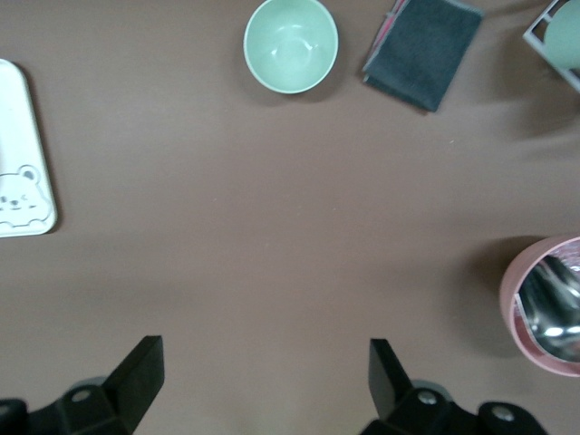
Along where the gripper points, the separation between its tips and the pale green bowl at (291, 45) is 352 millimetres.
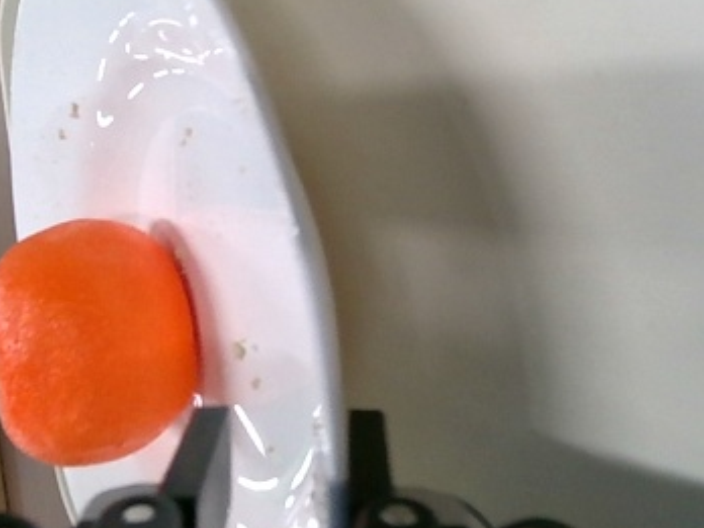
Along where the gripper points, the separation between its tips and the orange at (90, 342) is 45 millimetres.
